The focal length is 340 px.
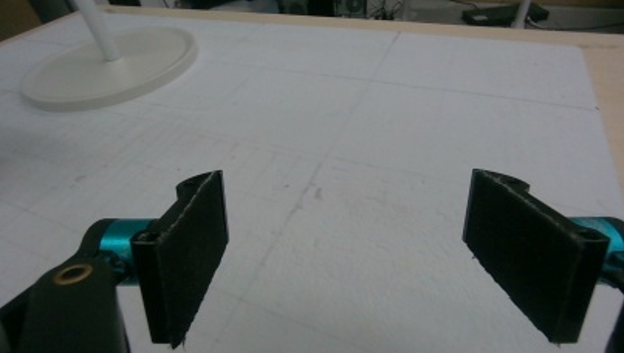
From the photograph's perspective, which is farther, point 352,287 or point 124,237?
point 352,287

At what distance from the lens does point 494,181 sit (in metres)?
0.09

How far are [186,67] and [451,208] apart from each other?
342 mm

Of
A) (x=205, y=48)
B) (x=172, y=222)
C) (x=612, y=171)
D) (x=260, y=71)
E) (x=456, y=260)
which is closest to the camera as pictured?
(x=172, y=222)

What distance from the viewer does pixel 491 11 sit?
79.03 inches

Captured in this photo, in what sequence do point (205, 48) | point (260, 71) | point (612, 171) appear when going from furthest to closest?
point (205, 48) > point (260, 71) > point (612, 171)

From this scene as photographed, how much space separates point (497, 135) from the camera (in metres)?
0.27

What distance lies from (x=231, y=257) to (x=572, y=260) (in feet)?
0.58

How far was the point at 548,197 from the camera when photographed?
218 mm

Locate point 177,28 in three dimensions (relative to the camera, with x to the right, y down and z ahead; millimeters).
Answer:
(-195, -214, 484)

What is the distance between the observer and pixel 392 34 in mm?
424

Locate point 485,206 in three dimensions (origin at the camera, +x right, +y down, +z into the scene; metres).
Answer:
(0.047, 0.008, 0.092)

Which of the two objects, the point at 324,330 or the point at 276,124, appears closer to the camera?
the point at 324,330

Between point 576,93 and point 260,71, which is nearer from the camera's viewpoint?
point 576,93

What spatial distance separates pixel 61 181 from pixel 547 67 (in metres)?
0.46

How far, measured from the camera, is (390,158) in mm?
258

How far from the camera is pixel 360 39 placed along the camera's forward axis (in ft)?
1.39

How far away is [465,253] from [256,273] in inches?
4.82

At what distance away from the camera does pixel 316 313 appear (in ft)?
0.58

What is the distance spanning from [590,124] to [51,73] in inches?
22.43

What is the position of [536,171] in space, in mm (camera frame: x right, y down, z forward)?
(158, -4, 236)

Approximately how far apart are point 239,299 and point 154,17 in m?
0.56

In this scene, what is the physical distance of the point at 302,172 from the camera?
25.6 cm
